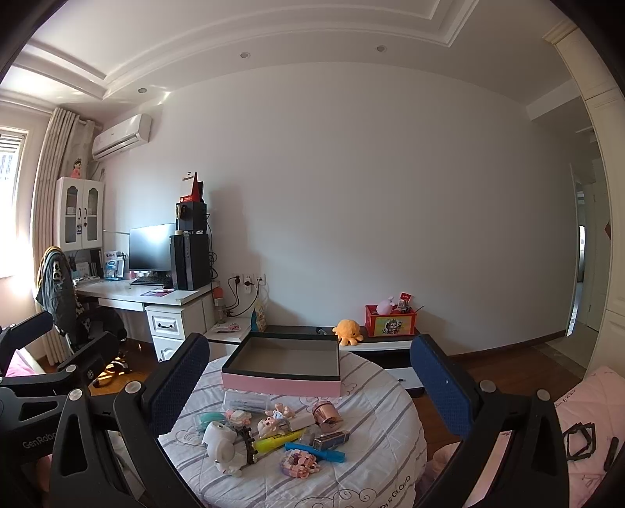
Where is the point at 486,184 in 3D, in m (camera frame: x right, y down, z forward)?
(1.537, -0.717, 1.563)

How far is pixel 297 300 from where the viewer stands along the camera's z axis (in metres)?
1.760

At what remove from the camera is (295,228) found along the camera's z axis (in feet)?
5.614

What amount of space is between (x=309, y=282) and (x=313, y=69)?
1837 mm

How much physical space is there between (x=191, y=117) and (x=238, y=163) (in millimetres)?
750

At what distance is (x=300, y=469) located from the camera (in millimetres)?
273

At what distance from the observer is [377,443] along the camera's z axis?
33.6 centimetres

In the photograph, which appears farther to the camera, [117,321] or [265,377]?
[117,321]

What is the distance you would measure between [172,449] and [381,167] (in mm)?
1895

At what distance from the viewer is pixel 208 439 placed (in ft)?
1.023

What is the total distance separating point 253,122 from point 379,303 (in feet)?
5.659

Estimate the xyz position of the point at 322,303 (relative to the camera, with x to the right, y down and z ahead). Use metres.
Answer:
(0.102, 0.260, 1.750)

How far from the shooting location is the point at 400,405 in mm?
438

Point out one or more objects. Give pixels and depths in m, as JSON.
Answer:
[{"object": "blue marker", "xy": [315, 451], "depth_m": 0.311}]

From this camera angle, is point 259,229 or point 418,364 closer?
point 418,364

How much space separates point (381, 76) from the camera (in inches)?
60.20

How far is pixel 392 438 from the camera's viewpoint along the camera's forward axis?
0.342 metres
